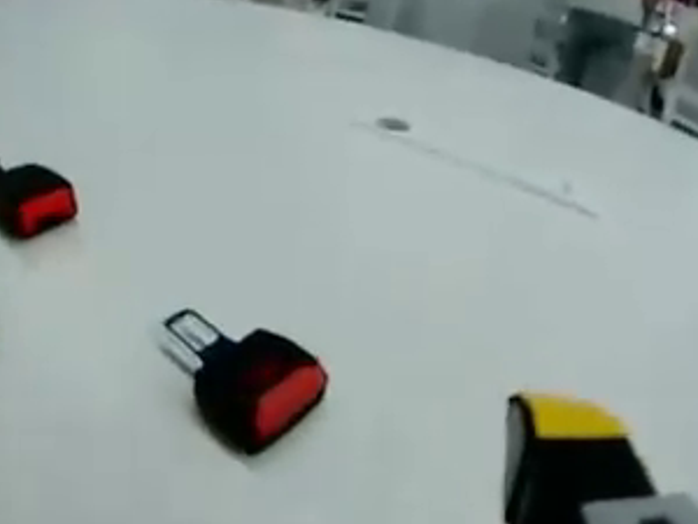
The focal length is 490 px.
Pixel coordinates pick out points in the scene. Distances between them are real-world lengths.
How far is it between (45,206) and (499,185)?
415 mm

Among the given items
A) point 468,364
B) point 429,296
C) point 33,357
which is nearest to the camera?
point 33,357

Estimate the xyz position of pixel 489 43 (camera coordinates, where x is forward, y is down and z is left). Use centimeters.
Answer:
(115.3, -53.8, -39.2)

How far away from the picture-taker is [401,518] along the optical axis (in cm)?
19.8

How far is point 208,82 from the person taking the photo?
0.598 metres

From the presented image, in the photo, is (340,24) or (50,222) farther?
(340,24)

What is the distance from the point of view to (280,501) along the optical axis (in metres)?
0.194

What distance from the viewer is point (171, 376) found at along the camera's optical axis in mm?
232

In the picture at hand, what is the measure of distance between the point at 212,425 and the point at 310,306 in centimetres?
10.2

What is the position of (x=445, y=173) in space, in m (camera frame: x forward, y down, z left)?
(0.486, -0.085, -0.099)

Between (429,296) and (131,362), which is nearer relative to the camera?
(131,362)

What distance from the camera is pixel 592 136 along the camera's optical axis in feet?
2.325

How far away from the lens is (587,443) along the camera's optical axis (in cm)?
7.5

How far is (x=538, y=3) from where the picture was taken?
109.7cm

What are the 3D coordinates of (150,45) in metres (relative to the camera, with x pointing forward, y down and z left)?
(0.729, -0.369, 0.329)

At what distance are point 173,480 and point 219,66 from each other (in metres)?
0.633

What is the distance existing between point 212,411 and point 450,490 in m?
0.118

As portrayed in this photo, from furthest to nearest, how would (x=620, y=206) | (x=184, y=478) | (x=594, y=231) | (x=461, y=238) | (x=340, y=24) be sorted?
(x=340, y=24), (x=620, y=206), (x=594, y=231), (x=461, y=238), (x=184, y=478)

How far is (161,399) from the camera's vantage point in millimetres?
220

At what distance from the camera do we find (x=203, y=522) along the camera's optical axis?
177 millimetres

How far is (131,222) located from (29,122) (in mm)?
240

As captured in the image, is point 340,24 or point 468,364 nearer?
point 468,364

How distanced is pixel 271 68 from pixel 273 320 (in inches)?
21.02
